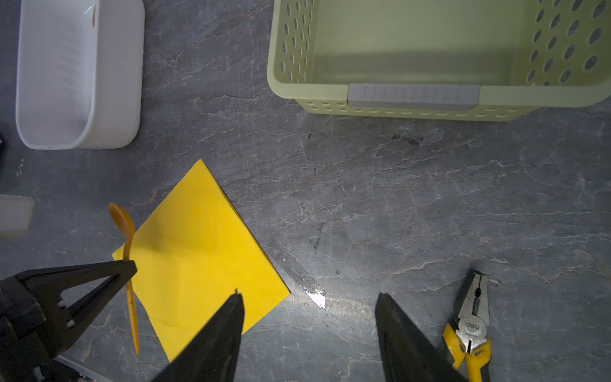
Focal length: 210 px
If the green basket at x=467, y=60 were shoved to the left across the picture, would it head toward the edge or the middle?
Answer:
the middle
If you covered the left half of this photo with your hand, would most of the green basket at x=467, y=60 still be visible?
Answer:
yes
